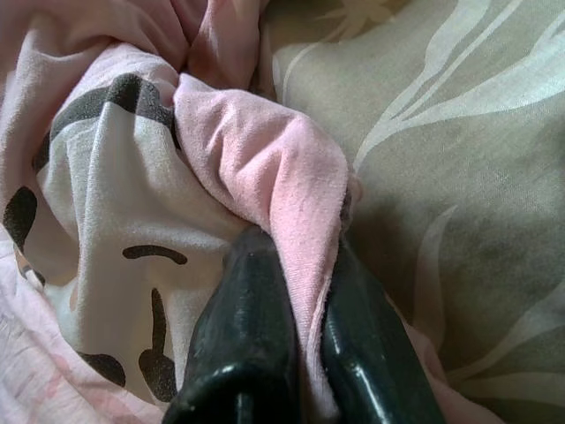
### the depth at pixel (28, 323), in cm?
28.7cm.

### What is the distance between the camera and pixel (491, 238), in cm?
10.7cm.

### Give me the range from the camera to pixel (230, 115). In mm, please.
94mm.

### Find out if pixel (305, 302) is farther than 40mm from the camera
Yes.

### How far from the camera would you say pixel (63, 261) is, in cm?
12.7cm.

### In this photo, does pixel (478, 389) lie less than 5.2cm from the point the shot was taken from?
No.

